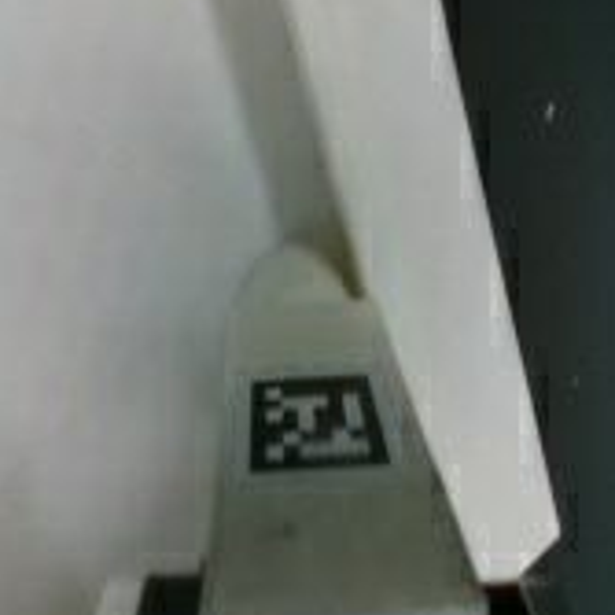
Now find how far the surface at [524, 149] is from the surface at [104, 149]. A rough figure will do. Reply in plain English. About 11 centimetres apart.
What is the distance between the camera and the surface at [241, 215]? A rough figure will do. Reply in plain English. Roughly 14 centimetres.
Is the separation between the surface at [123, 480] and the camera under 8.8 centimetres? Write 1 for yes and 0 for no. 0
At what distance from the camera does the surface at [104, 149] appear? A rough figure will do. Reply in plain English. I'd say 14 centimetres.
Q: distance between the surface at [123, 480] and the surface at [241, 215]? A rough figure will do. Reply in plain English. approx 5 centimetres
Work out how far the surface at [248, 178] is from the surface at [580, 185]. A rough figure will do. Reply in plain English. Just about 9 centimetres.
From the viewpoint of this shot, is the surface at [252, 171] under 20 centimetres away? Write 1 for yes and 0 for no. 1
